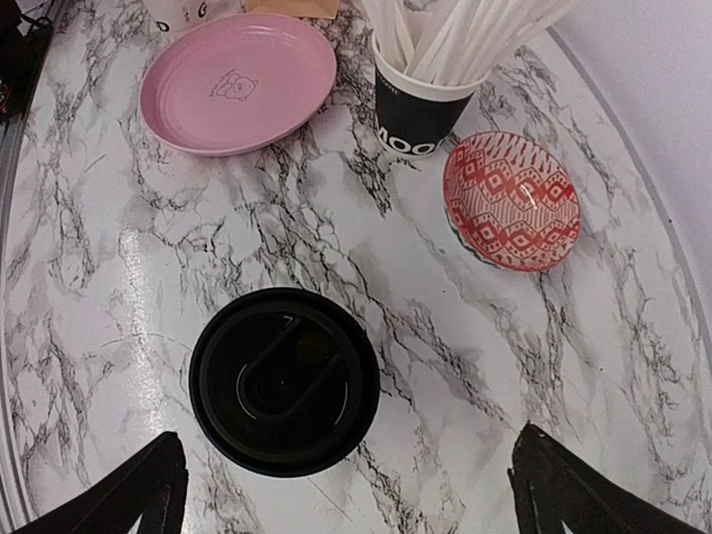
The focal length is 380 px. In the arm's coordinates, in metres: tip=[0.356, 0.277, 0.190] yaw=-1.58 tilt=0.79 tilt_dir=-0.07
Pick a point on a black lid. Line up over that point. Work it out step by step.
Black lid: pixel (285, 389)
Going straight down, the gripper lands at: (341, 435)
Offset right in the picture ≈ -0.024 m
Offset up in the picture ≈ 0.020 m
Picture right, in the arm's axes = (cos(yaw), sin(yaw)) = (cos(-1.58), sin(-1.58)) = (-0.009, -1.000)
Picture up, in the arm's axes = (-sin(yaw), cos(yaw)) = (1.000, -0.009)
Move = offset right × picture right + offset up × picture up = -0.024 × (-0.009, -1.000) + 0.020 × (1.000, -0.009) = (0.020, 0.024) m
Target = tip + move = (0.356, 0.277) + (0.020, 0.024) = (0.376, 0.301) m
Distance to move = √(0.020² + 0.024²) = 0.031 m
Lined up to begin with (within 0.02 m)? 0.031 ≥ 0.02, so no
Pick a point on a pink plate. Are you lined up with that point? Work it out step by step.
Pink plate: pixel (246, 78)
Going straight down, the gripper lands at: (341, 435)
Offset right in the picture ≈ -0.090 m
Offset up in the picture ≈ 0.315 m
Picture right, in the arm's axes = (cos(yaw), sin(yaw)) = (cos(-1.58), sin(-1.58)) = (-0.009, -1.000)
Picture up, in the arm's axes = (-sin(yaw), cos(yaw)) = (1.000, -0.009)
Move = offset right × picture right + offset up × picture up = -0.090 × (-0.009, -1.000) + 0.315 × (1.000, -0.009) = (0.316, 0.087) m
Target = tip + move = (0.356, 0.277) + (0.316, 0.087) = (0.672, 0.364) m
Distance to move = √(0.316² + 0.087²) = 0.328 m
Lined up (within 0.02 m)? 0.328 ≥ 0.02, so no
